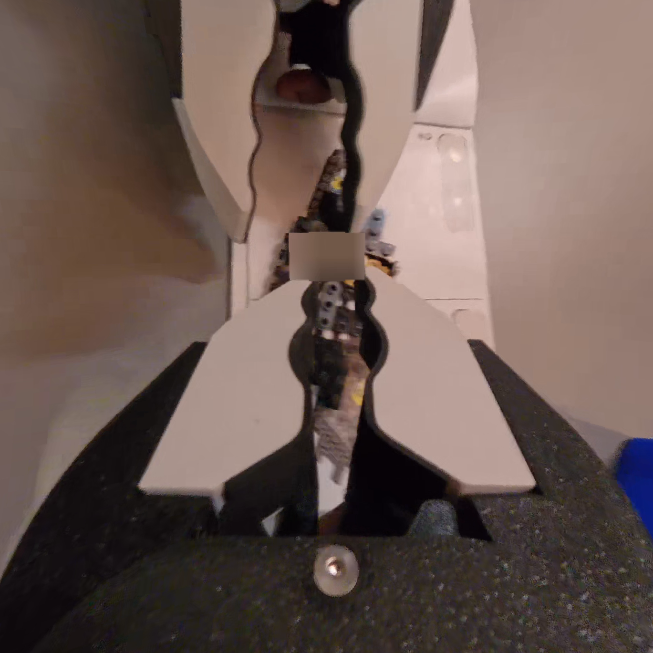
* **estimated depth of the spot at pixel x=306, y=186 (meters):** 0.186
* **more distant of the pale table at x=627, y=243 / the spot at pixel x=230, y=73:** pale table at x=627, y=243
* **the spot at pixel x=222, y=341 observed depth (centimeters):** 9.6
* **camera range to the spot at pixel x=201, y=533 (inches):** 2.5
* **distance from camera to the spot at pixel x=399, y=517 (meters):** 0.176
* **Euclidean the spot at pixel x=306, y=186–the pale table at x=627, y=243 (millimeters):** 189
